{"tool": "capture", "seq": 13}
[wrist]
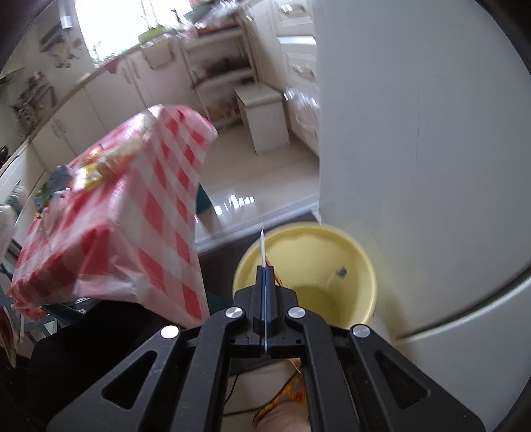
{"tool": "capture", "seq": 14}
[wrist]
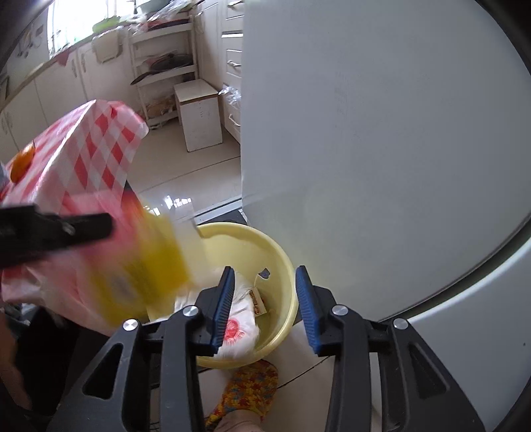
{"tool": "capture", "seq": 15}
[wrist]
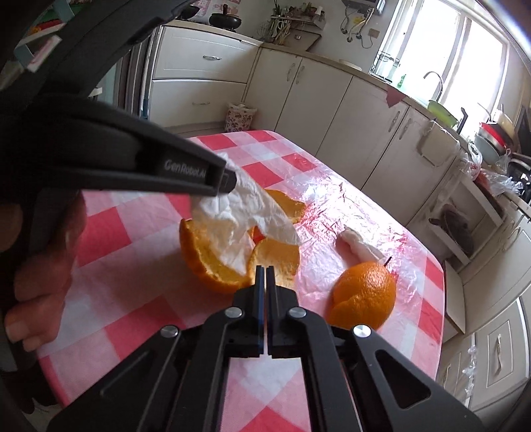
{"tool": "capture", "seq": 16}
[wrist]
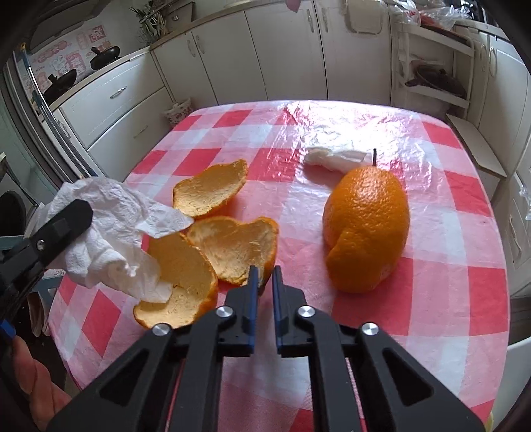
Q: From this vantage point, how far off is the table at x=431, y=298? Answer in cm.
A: 9.8 centimetres.
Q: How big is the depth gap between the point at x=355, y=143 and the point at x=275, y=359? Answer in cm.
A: 10.2 centimetres.
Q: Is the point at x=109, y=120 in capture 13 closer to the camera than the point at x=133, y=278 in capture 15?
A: Nope.
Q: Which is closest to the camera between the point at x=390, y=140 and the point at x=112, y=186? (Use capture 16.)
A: The point at x=112, y=186.
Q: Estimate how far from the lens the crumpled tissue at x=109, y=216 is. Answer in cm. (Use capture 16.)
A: 9.8 centimetres.
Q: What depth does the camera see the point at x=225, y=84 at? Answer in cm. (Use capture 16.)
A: 107.8 centimetres.
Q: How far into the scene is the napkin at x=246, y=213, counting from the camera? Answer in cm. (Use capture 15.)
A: 16.2 centimetres.
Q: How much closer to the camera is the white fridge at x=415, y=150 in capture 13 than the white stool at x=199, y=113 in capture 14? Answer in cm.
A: 58.8 centimetres.
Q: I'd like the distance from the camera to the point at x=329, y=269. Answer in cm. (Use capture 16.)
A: 11.8 centimetres.
